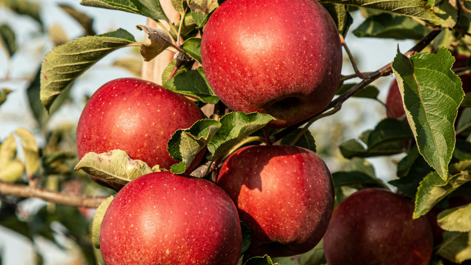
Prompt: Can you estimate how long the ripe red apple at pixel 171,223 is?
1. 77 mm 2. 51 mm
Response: 1.

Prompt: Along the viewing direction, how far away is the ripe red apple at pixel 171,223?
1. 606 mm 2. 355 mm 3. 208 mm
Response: 2.

